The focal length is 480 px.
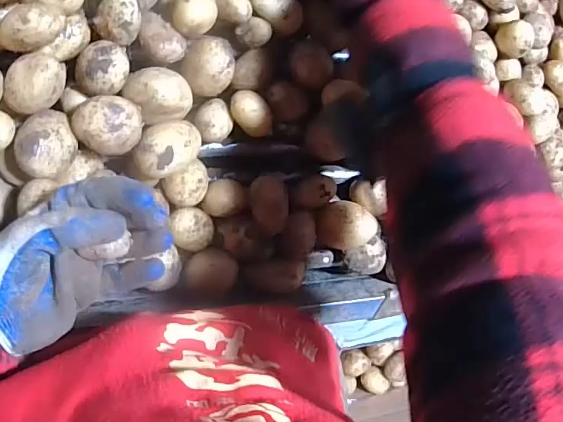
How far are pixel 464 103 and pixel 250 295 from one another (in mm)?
282

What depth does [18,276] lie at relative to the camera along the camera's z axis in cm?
25.2

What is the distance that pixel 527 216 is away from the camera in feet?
0.751

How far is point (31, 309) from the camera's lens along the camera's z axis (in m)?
0.274

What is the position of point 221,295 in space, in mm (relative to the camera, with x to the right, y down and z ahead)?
(-57, 81, 451)

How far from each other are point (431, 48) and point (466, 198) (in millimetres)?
111

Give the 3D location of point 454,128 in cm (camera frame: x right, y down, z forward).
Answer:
(10.4, -4.9, 26.6)

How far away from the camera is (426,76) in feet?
0.964

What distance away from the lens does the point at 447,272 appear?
23.8 cm

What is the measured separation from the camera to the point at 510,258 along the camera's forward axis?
21.4 cm

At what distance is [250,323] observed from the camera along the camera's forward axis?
0.362 metres

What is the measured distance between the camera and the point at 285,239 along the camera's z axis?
45.8 centimetres

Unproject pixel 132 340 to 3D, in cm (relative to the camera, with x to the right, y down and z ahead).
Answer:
(-9.5, 8.4, 28.9)

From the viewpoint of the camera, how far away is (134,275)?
0.319 m
